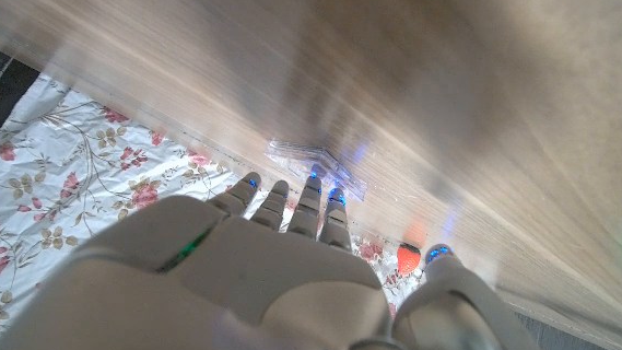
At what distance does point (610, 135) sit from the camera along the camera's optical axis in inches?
2.54

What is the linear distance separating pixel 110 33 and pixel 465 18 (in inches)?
8.06

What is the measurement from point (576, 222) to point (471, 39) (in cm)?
11.5

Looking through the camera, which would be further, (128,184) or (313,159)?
(128,184)

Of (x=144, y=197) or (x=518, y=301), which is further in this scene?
(x=144, y=197)

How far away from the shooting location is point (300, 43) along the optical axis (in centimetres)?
9.0

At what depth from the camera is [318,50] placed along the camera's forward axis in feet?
0.291

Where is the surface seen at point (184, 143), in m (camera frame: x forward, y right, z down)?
(0.592, -0.298, -0.068)

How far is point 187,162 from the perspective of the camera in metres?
0.669

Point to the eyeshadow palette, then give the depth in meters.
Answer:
[316, 159], 0.185 meters

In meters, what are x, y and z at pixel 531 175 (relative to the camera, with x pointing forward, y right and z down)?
(0.096, 0.090, 0.000)

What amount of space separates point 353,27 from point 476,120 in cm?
5.2

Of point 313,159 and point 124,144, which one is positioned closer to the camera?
point 313,159

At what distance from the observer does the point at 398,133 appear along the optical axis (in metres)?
0.114

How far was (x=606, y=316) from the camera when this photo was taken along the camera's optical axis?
0.255 m

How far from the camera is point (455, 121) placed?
8.9 cm

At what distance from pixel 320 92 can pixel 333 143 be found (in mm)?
53

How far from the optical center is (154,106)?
12.95 inches
